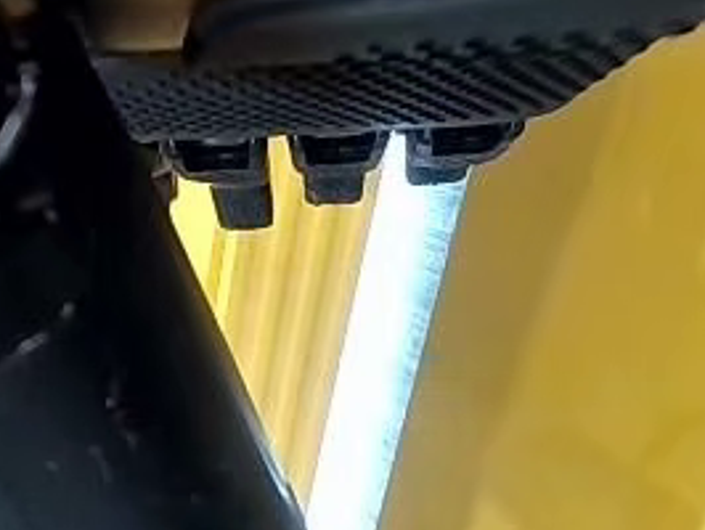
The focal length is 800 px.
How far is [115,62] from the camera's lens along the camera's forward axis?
7.3cm

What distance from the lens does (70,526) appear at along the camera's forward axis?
54 millimetres

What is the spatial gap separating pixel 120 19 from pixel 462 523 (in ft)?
2.114

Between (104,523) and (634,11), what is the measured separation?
0.059 m

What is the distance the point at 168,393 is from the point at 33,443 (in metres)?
0.010

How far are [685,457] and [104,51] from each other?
1.559ft

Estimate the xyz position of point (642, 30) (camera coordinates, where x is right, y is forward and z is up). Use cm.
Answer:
(2.4, 7.7, 1.9)

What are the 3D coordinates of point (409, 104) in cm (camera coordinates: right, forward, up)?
(0.5, 8.9, 1.6)

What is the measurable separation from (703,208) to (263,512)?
1.588 feet

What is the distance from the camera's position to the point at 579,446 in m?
0.551

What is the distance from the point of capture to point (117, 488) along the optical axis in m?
0.055

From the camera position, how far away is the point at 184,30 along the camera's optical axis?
0.226 feet

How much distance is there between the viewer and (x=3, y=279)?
50 millimetres

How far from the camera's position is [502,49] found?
0.256ft

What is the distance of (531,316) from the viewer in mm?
623

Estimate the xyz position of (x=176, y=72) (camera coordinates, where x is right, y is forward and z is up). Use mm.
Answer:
(-16, 76, 17)

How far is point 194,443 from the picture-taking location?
0.193ft
